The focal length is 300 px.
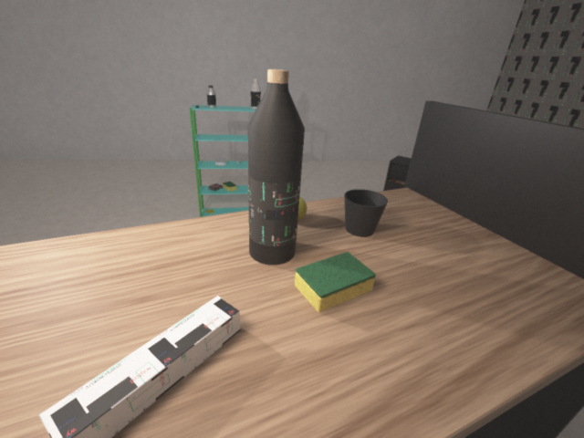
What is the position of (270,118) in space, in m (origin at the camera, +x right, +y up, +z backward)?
(-0.030, 0.143, -0.427)

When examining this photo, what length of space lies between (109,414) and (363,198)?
1.846ft

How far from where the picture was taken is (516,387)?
0.357m

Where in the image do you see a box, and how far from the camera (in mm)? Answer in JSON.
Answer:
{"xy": [142, 375], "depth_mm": 303}

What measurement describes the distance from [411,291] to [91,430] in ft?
1.456

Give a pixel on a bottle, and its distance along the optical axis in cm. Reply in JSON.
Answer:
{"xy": [275, 172], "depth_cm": 45.5}

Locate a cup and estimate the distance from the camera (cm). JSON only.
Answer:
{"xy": [363, 215], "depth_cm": 60.7}

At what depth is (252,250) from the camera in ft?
1.784

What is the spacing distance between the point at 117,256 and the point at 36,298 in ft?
0.407

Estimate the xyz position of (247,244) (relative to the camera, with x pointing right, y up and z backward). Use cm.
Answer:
(-8.7, -4.9, -59.2)

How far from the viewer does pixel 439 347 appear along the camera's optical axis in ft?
1.317

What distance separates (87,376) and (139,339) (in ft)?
0.204

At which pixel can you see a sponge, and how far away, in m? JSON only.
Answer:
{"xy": [334, 280], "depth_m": 0.457}

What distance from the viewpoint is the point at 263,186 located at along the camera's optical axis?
18.46 inches

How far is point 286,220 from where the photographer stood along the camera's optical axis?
0.502 metres

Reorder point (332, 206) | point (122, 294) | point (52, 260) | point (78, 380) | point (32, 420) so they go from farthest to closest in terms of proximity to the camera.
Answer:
point (332, 206) → point (52, 260) → point (122, 294) → point (78, 380) → point (32, 420)

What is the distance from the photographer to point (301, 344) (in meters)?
0.393

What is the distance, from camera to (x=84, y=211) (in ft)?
7.808

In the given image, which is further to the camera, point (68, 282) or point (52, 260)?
point (52, 260)

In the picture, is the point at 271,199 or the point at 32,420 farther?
the point at 271,199

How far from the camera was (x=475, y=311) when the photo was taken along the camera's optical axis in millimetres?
464
